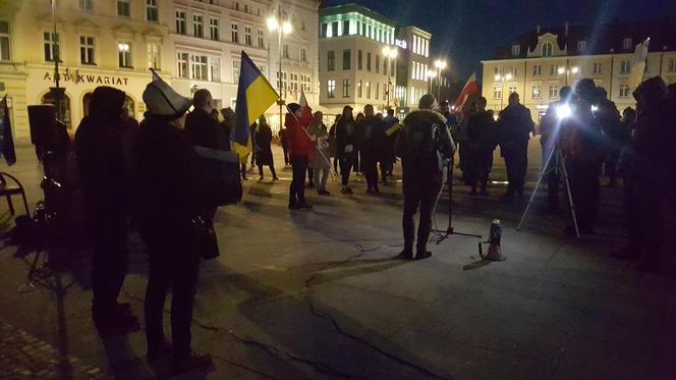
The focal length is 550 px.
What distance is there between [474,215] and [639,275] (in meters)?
3.88

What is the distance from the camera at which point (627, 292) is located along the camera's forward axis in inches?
215

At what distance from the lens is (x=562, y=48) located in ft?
254

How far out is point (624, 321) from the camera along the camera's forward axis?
15.5ft

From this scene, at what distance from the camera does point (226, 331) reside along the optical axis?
15.1ft

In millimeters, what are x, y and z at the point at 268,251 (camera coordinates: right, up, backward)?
(-931, -815, -7277)

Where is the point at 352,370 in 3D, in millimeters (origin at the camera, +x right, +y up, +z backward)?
(105, -1284, -3885)

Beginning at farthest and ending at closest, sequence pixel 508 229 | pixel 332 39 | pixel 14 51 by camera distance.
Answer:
1. pixel 332 39
2. pixel 14 51
3. pixel 508 229

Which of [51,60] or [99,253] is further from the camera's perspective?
[51,60]

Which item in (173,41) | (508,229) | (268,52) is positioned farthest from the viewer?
(268,52)

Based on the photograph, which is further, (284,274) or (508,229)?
(508,229)

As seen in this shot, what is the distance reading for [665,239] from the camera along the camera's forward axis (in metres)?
7.84

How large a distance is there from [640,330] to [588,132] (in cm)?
438

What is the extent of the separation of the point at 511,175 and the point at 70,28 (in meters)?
34.4

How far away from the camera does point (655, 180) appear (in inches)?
248

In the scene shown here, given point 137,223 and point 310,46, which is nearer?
point 137,223

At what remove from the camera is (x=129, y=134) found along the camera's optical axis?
26.8 ft

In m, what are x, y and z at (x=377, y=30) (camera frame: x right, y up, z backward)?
(5.26, 21.44, -73.12)

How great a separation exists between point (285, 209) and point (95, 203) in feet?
19.6

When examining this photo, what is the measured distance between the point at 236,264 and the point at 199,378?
2.85 meters

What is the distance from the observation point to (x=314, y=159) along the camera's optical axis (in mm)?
12305

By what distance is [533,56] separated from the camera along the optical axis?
7850cm

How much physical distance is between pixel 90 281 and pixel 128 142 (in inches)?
96.0
